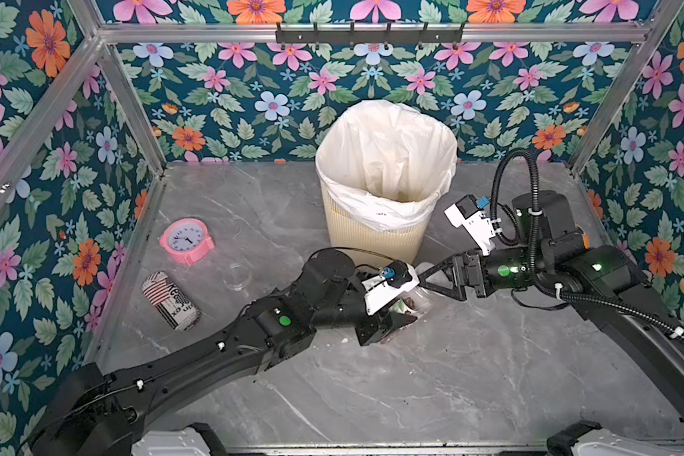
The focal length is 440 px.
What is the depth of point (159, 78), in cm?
104.8
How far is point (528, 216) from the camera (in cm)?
56.7
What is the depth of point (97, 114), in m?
0.99
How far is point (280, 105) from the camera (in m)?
1.11
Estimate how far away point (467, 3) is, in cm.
92.1
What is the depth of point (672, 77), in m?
0.92
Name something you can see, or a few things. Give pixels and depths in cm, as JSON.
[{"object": "striped flag pattern can", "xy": [165, 294], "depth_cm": 93.6}, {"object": "pink alarm clock", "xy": [185, 240], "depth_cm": 103.2}, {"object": "black hook rail", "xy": [314, 35], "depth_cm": 93.7}, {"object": "white plastic bin liner", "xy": [379, 164], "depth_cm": 97.2}]
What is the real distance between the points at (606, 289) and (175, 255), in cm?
86.3
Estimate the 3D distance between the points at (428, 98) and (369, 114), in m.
0.26
